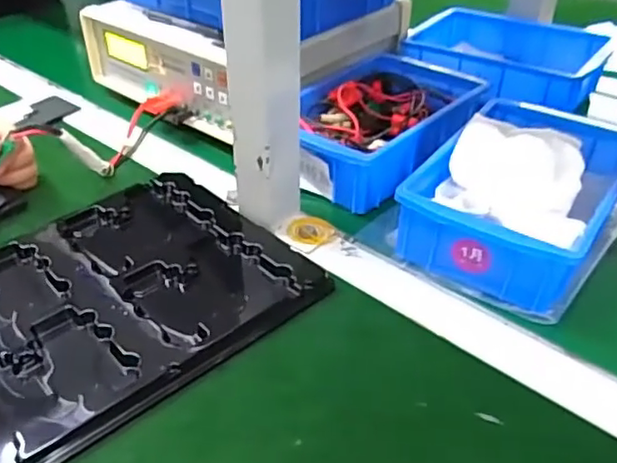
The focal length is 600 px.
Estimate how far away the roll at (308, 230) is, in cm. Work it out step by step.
Endpoints: (288, 223), (334, 238)
Physical size ≈ 4.2 cm
Apparent size = √((334 − 288)² + (238 − 223)²) = 48 px
Depth = focal length × physical size ÷ apparent size = 600 × 4.2 ÷ 48 = 52.5 cm
